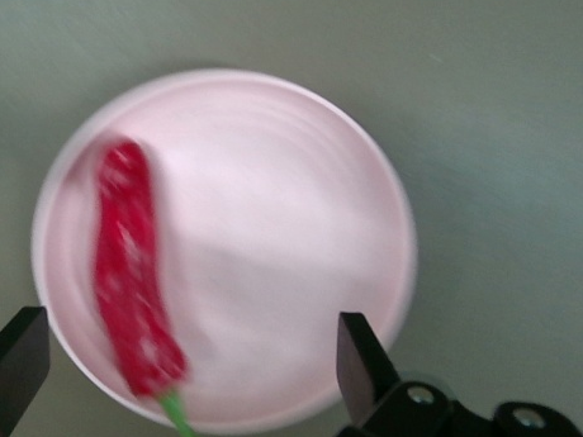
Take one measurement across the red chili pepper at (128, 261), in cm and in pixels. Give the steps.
Physical size ≈ 14.9 cm
Endpoints: (104, 154), (163, 411)
Apparent size = √((163 − 104)² + (411 − 154)²) = 264 px
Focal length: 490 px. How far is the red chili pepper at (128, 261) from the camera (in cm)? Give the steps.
Depth = focal length × physical size ÷ apparent size = 490 × 14.9 ÷ 264 = 27.7 cm
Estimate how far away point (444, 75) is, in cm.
27.7
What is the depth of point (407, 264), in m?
0.264
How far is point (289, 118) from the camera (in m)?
0.264
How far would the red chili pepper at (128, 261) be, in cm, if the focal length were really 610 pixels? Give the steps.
Depth = focal length × physical size ÷ apparent size = 610 × 14.9 ÷ 264 = 34.4 cm
